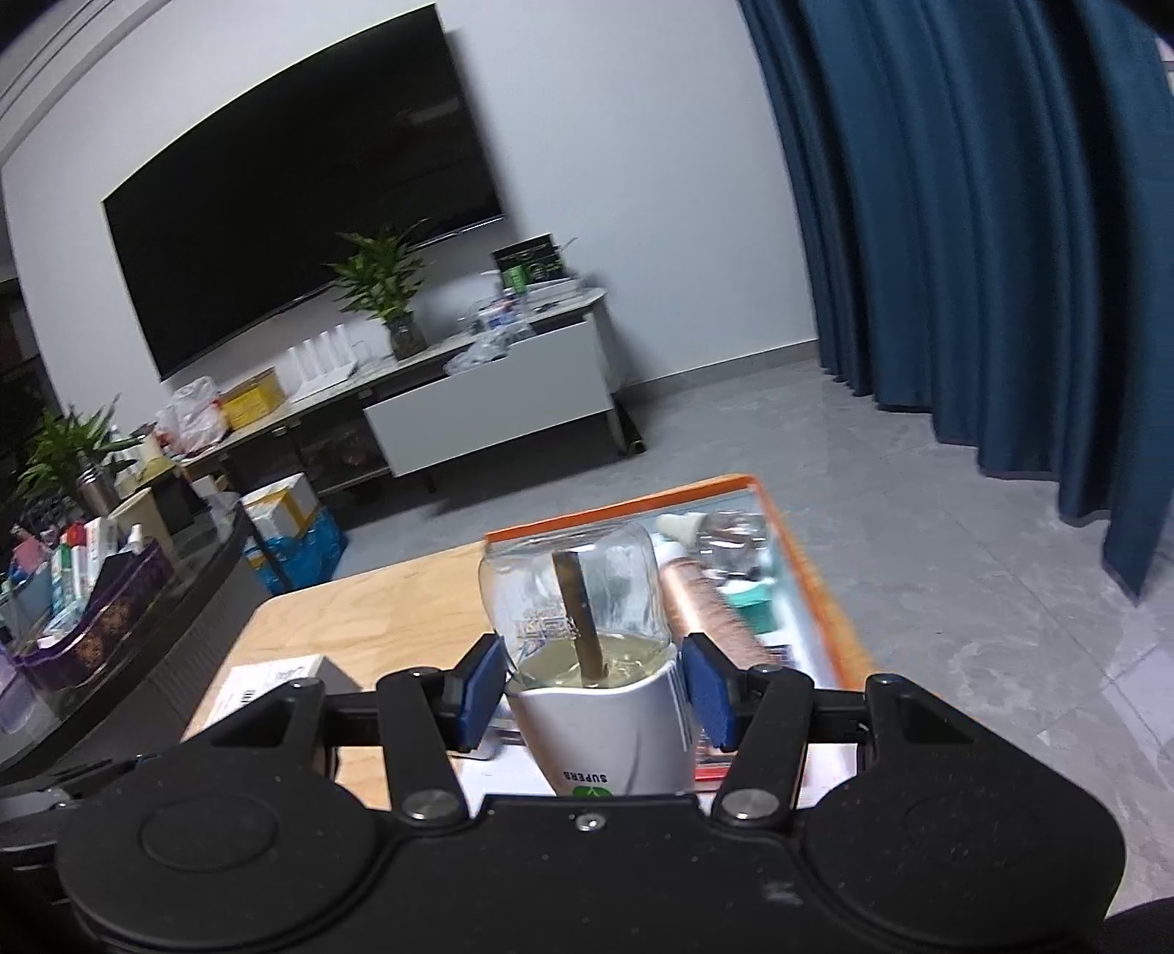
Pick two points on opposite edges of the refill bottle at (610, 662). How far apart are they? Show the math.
Actual size ≈ 3.9 cm
Edges: (506, 687), (675, 648)
Apparent size = √((675 − 506)² + (687 − 648)²) = 173 px
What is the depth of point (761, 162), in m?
1.43
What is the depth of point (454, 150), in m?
1.33
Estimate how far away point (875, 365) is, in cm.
132.9
